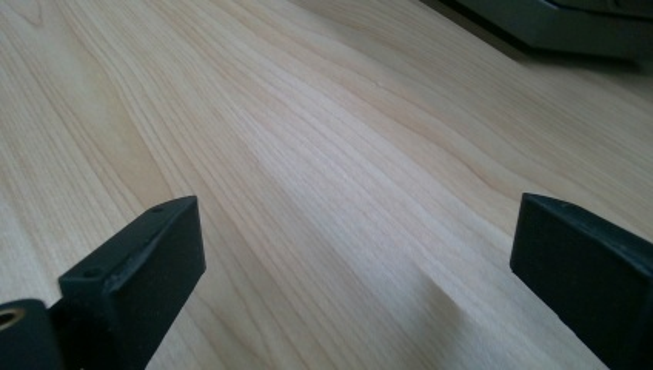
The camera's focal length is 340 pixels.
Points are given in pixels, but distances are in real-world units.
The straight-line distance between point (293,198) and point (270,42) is 4.8 inches.
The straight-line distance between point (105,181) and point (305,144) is 3.5 inches.
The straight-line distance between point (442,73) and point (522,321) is 5.9 inches.
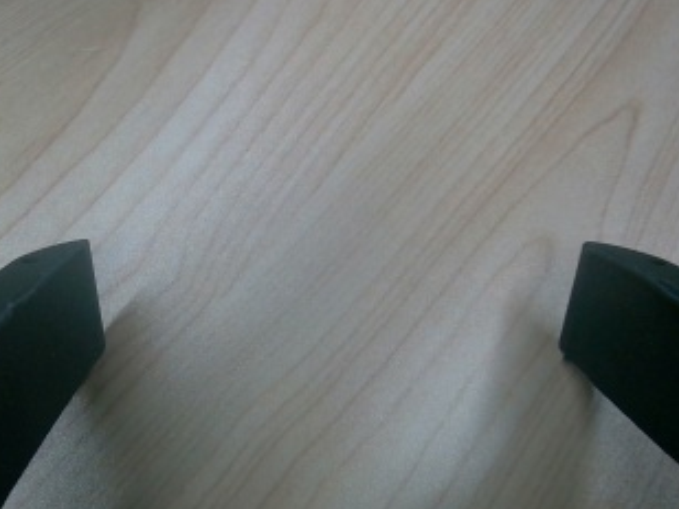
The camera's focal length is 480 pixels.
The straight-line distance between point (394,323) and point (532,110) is 1.9 inches.
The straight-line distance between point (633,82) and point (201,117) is 3.2 inches.
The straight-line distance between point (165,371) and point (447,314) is 1.6 inches.
